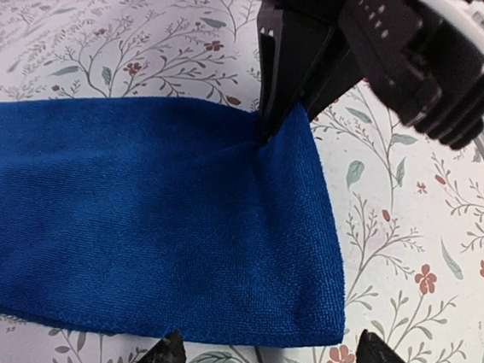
From the camera's view, the hand is located, with respect to the long royal-blue cloth towel near [152, 221], on the right.
With the camera unmoved, the horizontal direction the floral table cover near [439, 285] must move in to be centred is left.
Vertical direction in the photo, the floral table cover near [439, 285] to the long royal-blue cloth towel near [152, 221]: up.
